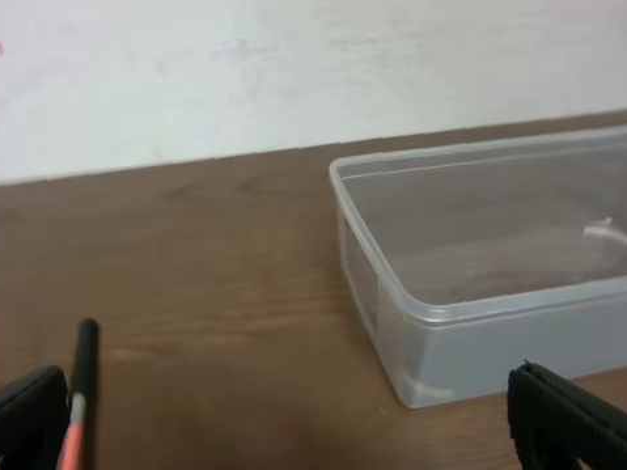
The point at (168,396) has a depth from the camera of 28.4 cm.
The point at (462,342) lies at roughly 22.6 cm from the camera.
The camera sees the point at (440,398) at a depth of 27.0 cm.
Looking through the camera, the point at (423,275) is about 38.0 cm away.
The z-distance from the camera to the point at (135,356) is 31.2 cm.
The z-distance from the camera to the point at (351,123) is 59.6 cm.
The distance from the camera to the point at (1,21) is 44.5 cm.
